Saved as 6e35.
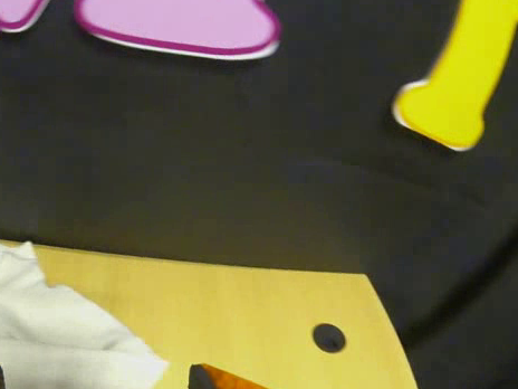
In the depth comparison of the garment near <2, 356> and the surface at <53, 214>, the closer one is the garment near <2, 356>.
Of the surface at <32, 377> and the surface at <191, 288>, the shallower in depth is the surface at <32, 377>.
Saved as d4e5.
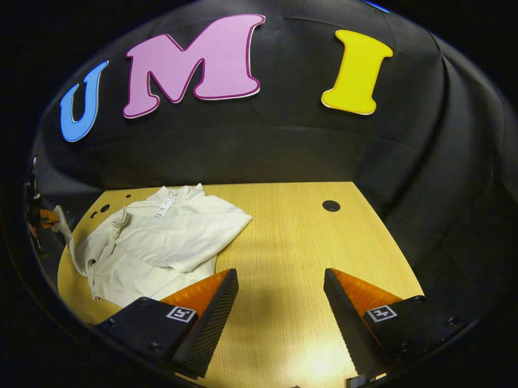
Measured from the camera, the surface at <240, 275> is 308 mm away.
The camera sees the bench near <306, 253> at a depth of 347 mm.
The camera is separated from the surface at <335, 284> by 103 mm.
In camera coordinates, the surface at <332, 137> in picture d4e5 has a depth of 449 mm.
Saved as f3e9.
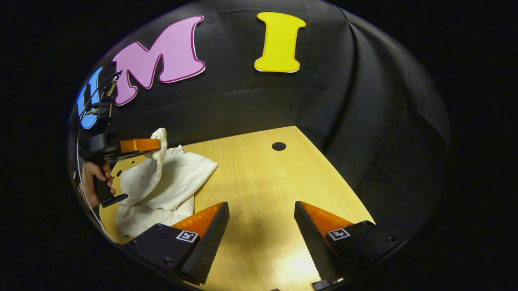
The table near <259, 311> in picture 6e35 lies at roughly 464 mm from the camera.
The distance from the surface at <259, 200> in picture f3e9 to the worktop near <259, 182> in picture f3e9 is 65 mm.
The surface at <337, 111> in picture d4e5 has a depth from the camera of 382 mm.
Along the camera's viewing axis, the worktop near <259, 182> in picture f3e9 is 360 mm out.
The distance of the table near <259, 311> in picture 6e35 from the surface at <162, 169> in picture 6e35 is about 254 mm.
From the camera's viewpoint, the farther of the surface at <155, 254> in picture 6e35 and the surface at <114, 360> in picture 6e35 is the surface at <155, 254> in picture 6e35.
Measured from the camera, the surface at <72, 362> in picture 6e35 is 282 mm away.
